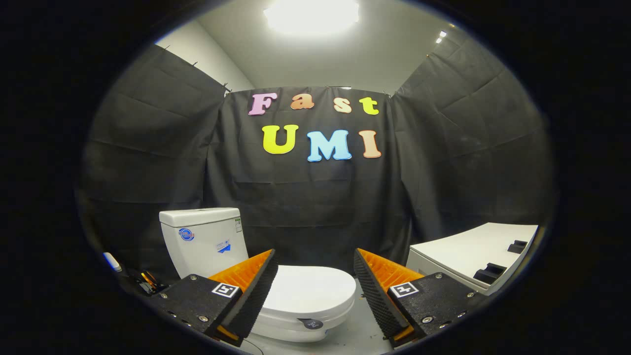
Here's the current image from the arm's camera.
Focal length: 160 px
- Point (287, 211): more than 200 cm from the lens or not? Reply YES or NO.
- NO
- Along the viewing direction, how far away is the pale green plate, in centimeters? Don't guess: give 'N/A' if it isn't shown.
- N/A
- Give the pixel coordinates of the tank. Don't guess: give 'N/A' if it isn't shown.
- (201, 239)
